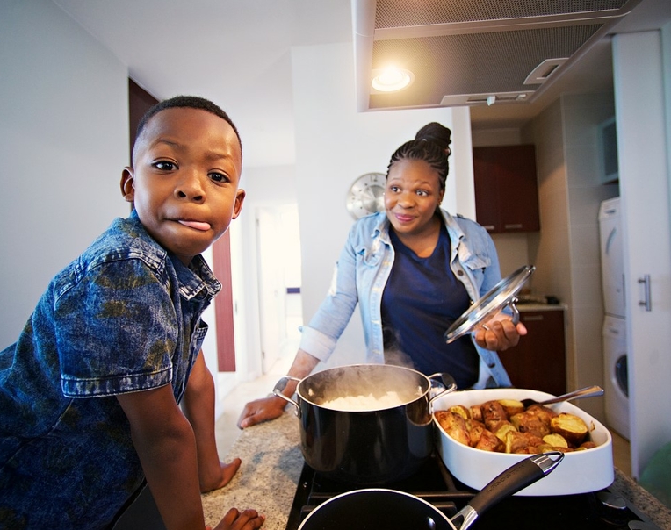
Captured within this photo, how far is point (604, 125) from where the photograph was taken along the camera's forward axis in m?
2.90

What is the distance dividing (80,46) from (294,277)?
793cm

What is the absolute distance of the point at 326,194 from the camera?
2.04 m

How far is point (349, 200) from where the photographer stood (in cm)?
201

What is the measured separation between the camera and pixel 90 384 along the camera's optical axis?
0.37 m

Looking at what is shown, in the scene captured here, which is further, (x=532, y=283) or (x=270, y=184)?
(x=270, y=184)

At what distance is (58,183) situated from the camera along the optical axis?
1.44m

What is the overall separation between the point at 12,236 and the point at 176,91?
1.63 m

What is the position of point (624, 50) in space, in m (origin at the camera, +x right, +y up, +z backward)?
(1.74, 1.30, -2.11)

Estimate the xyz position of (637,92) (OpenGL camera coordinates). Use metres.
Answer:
(1.81, 1.04, -2.09)

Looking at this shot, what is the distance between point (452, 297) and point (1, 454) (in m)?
1.10

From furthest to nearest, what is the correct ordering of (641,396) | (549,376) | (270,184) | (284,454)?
(270,184), (549,376), (641,396), (284,454)

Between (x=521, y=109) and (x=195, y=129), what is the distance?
140 inches

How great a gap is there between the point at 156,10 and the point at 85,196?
100cm

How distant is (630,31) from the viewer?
2.08m

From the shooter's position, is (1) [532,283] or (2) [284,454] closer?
(2) [284,454]

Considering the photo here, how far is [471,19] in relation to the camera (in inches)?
21.9

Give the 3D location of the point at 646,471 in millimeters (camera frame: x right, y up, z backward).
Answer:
(1732, -1153, -1929)

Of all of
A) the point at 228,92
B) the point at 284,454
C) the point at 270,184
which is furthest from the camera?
the point at 270,184

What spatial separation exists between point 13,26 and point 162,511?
185cm

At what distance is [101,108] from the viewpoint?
171 centimetres

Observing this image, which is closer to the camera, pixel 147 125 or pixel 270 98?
pixel 147 125

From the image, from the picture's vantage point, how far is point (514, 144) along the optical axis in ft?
12.0
